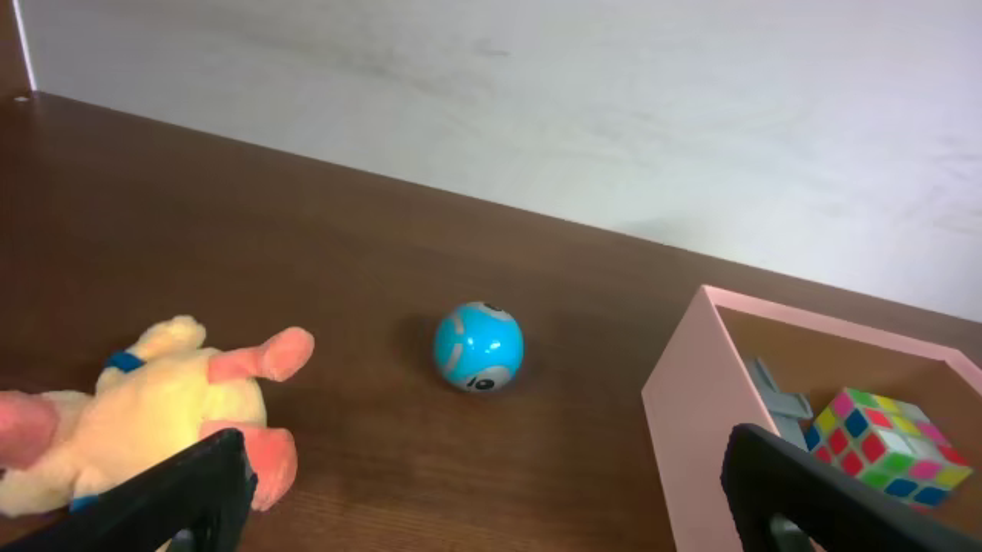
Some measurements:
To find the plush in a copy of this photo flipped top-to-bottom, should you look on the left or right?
Left.
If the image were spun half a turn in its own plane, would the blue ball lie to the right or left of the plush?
Left.
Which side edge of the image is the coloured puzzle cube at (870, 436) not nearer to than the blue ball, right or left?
Left.
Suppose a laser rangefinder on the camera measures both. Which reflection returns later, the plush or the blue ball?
The blue ball.
